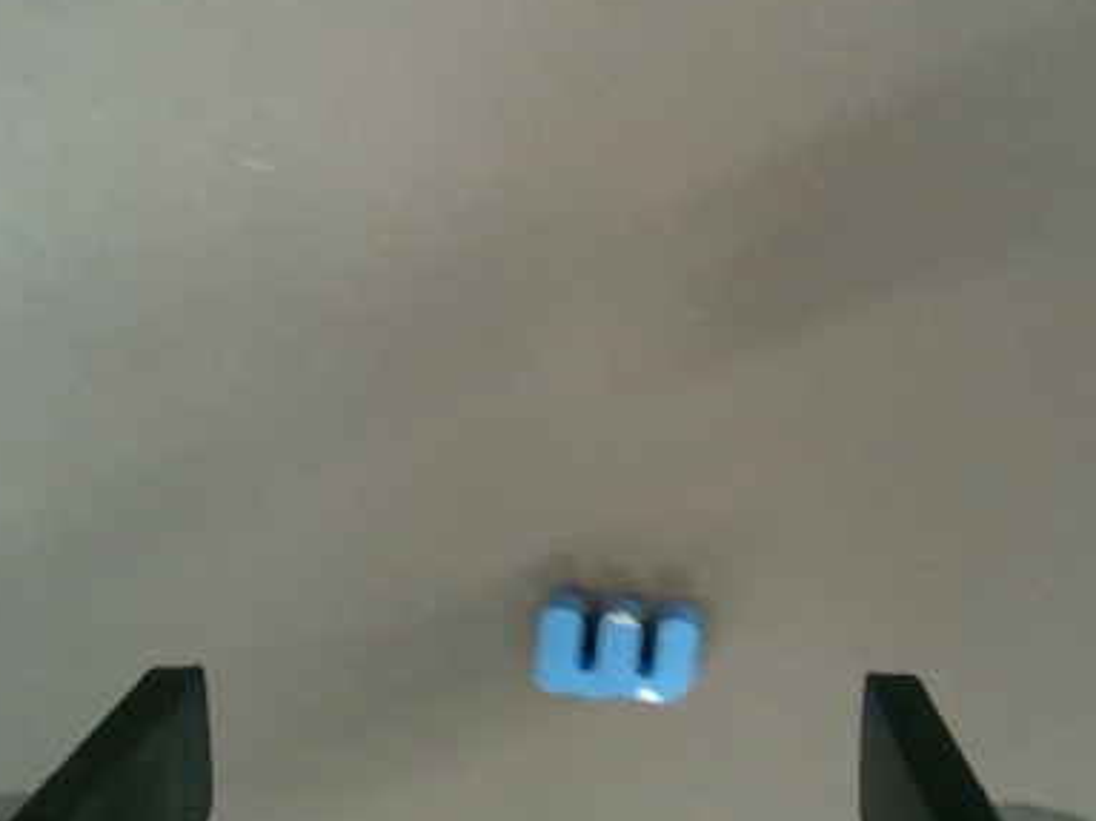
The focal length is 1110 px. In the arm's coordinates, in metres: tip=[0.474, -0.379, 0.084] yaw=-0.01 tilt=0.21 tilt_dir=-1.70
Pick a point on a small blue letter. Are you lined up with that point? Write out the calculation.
Small blue letter: at (619, 647)
Where the gripper would land: (568, 469)
Offset right in the picture ≈ 0.010 m
Offset up in the picture ≈ -0.042 m
Picture right, in the arm's axes = (cos(yaw), sin(yaw)) = (cos(-0.01), sin(-0.01)) = (1.000, -0.010)
Picture up, in the arm's axes = (-sin(yaw), cos(yaw)) = (0.010, 1.000)
Move = offset right × picture right + offset up × picture up = 0.010 × (1.000, -0.010) + (-0.042) × (0.010, 1.000) = (0.010, -0.042) m
New position = tip + move = (0.474, -0.379) + (0.010, -0.042) = (0.484, -0.421) m
Length of the move = √(0.010² + (-0.042)²) = 0.043 m
Lined up (within 0.02 m)? 0.043 ≥ 0.02, so no
